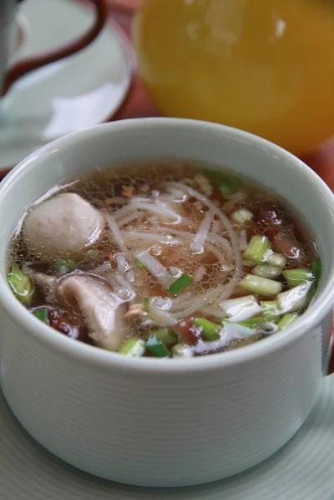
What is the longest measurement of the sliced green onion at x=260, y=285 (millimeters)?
Looks like 13 mm.
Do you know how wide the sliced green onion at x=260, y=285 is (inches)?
Around 0.2 in, I'd say.
